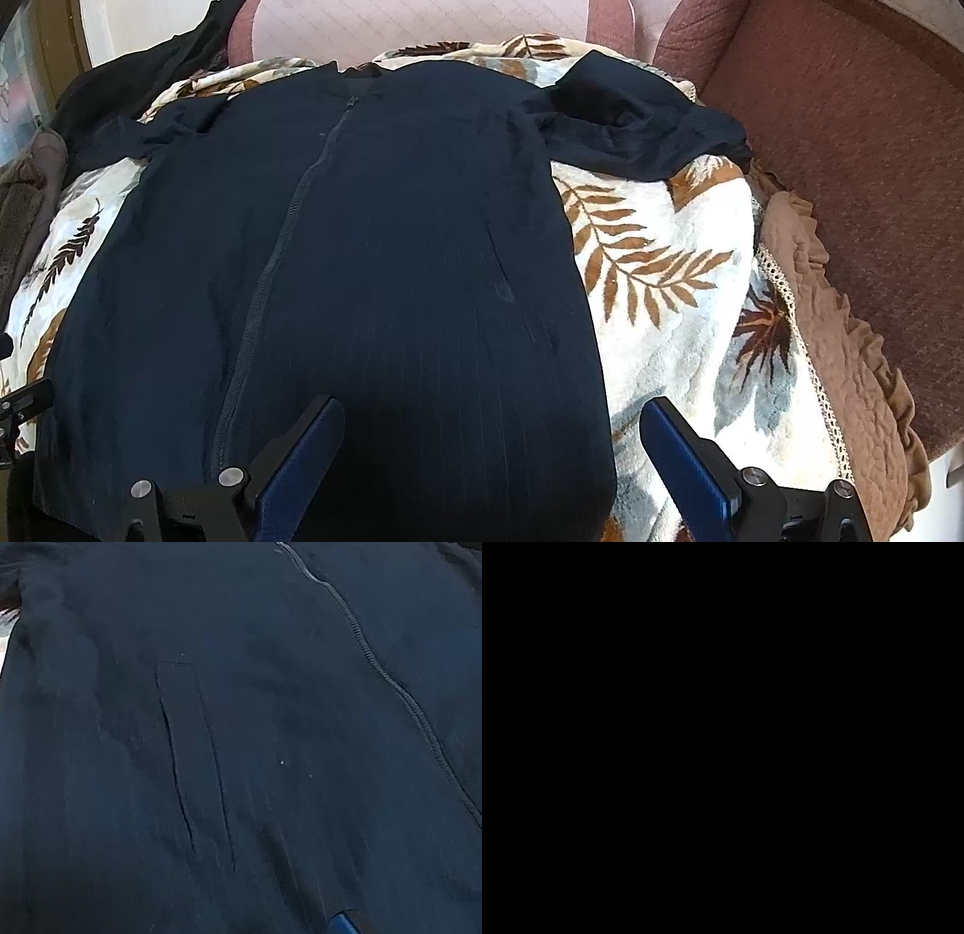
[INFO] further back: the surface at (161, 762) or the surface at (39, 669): surface at (39, 669)
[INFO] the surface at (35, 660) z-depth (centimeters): 23.1
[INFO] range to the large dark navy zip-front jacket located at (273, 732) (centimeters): 20.8
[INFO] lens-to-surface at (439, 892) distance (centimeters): 16.1
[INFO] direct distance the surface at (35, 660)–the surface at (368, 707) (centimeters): 19.7
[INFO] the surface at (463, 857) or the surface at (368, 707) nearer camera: surface at (463, 857)
